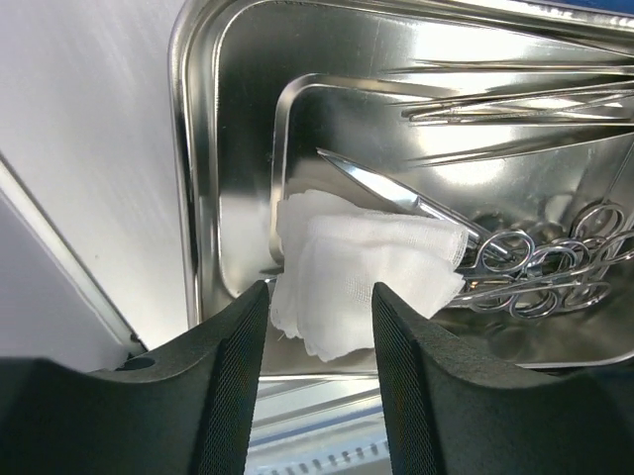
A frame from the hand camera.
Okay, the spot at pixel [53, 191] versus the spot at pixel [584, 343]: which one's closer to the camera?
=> the spot at pixel [53, 191]
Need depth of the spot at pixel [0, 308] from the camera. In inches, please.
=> 7.2 inches
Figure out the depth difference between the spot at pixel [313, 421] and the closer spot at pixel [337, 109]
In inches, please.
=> 4.4 inches
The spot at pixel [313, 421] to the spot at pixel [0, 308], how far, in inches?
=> 7.7 inches
